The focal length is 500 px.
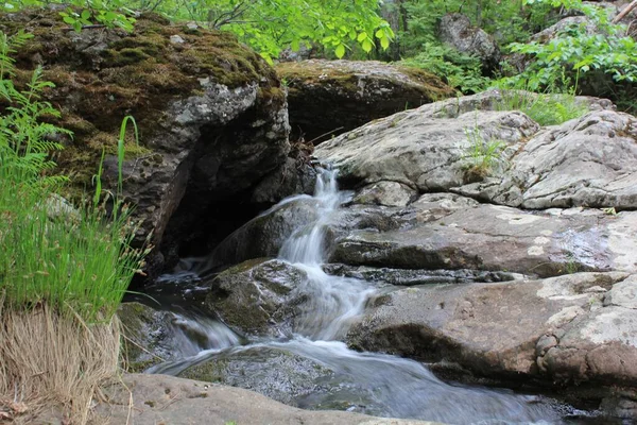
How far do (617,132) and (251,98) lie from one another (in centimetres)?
467

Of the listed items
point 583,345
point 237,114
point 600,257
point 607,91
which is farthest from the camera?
point 607,91

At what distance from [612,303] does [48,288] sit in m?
3.60

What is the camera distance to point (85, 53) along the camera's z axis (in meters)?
5.11

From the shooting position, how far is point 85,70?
507 cm

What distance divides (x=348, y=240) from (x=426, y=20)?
13.0 meters

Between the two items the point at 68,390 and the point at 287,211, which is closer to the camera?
the point at 68,390

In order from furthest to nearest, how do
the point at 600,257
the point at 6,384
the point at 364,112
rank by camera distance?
the point at 364,112
the point at 600,257
the point at 6,384

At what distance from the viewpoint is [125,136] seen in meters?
4.83

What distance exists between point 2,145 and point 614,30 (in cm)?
852

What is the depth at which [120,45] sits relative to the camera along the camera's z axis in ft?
17.4

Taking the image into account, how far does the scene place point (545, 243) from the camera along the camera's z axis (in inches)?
188

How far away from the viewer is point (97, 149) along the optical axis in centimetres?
466

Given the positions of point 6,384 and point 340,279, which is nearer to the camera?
point 6,384

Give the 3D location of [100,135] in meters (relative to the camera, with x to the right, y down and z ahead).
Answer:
(-2.06, -0.73, 4.77)

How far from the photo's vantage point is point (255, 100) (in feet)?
19.0

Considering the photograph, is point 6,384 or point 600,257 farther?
point 600,257

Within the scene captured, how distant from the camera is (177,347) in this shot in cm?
427

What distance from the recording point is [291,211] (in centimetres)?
668

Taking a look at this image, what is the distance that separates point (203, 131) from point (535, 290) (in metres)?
3.56

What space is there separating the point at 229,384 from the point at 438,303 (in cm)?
182

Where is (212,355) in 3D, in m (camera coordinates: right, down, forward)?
(-0.88, 1.19, 4.19)

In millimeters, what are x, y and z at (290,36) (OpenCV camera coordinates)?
(-380, -2373, 6820)
